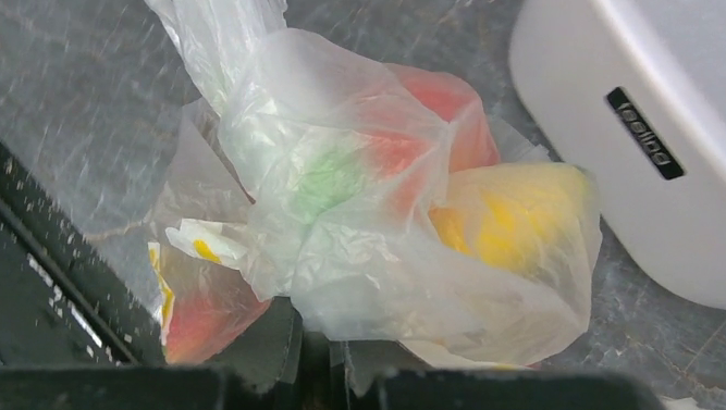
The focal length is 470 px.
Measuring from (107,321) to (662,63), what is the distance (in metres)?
0.32

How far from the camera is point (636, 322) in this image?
11.50 inches

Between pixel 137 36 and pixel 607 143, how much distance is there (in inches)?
12.16

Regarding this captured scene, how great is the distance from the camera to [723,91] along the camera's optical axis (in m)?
0.32

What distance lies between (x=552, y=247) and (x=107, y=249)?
10.70 inches

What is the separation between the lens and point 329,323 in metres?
0.10

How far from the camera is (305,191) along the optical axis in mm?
122

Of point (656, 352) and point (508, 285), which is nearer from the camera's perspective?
point (508, 285)

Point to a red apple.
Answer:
(442,104)

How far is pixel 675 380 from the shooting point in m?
0.29

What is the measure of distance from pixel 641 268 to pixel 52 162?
1.265ft

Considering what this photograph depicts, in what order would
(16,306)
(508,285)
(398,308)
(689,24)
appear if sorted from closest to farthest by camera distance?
(398,308), (508,285), (16,306), (689,24)

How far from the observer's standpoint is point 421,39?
32.9cm

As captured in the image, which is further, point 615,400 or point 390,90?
point 390,90

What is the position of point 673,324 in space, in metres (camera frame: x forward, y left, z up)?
(0.292, -0.184, -0.072)

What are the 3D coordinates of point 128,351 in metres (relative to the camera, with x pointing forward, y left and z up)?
(0.288, 0.152, -0.096)

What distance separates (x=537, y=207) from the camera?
16.8 cm

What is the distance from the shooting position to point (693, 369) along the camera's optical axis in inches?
11.30
